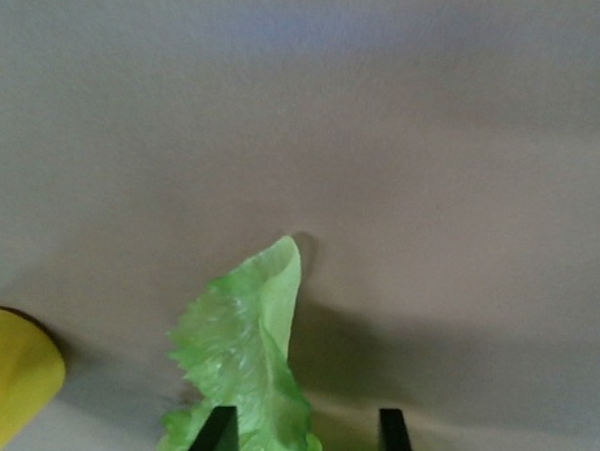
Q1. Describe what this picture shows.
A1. A green lettuce leaf lies on a plain grayish-beige surface near dark gripper tips, with part of a yellow object at the left edge.

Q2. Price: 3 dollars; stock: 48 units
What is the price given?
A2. 3 dollars

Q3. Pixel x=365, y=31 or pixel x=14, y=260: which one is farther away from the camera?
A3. Pixel x=14, y=260

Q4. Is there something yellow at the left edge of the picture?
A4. Yes, there is.

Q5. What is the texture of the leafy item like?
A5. It is wrinkled with ruffled, jagged edges.

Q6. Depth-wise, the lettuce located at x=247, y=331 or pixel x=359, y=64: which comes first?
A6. Pixel x=359, y=64

